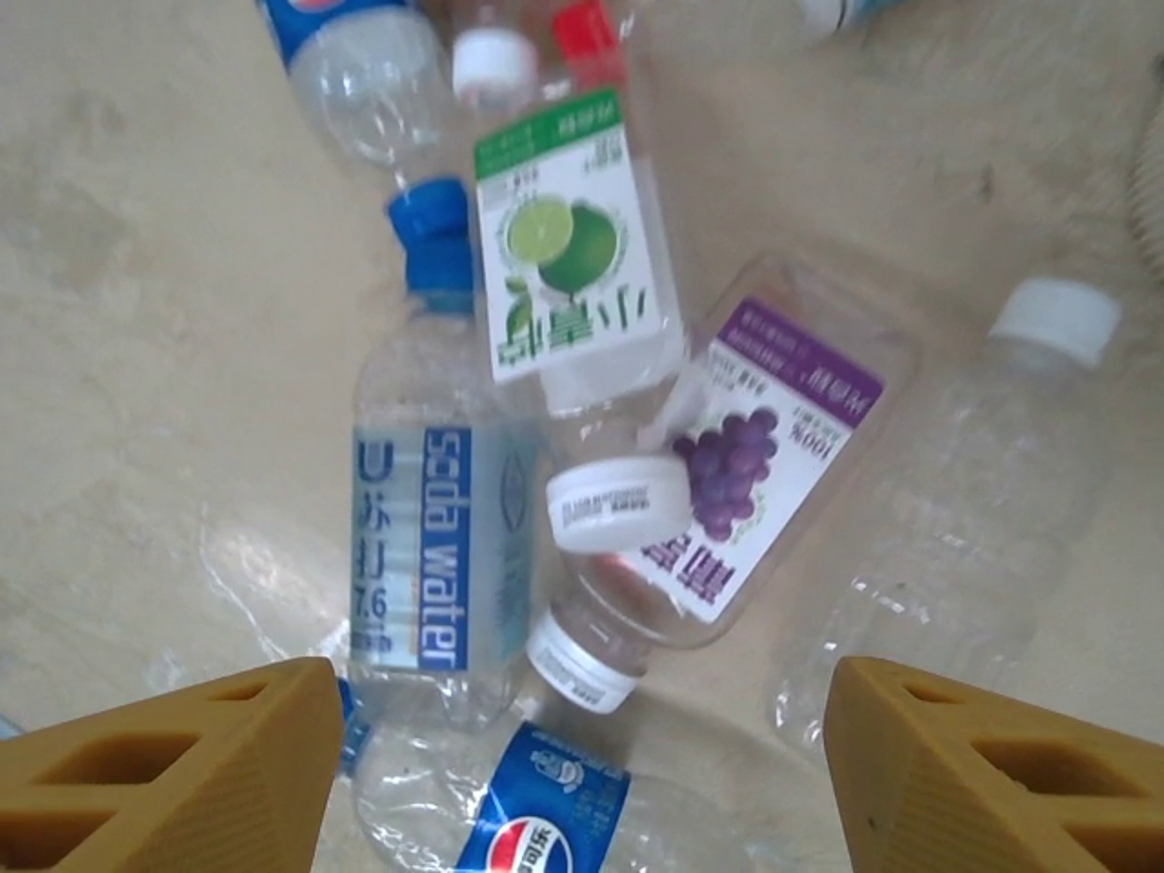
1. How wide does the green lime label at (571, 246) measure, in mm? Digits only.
57
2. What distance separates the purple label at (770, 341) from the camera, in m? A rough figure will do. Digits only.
0.23
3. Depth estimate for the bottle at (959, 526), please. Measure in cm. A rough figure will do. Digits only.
21
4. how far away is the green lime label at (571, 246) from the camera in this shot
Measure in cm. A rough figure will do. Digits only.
22
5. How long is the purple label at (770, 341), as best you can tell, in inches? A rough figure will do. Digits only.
2
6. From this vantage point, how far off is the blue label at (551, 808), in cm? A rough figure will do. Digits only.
22
